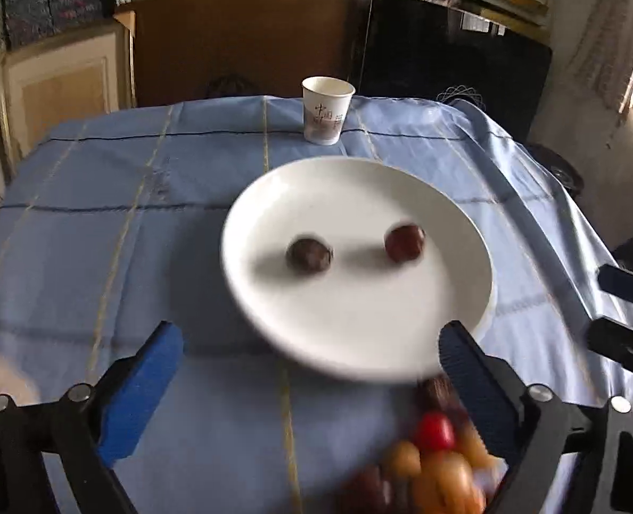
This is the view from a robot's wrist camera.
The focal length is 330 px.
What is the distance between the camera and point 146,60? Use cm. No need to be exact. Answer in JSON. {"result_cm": 92}
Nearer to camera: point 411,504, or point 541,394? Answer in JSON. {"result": "point 541,394"}
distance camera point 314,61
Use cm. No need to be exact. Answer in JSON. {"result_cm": 109}
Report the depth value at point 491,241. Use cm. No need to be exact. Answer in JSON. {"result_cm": 36}
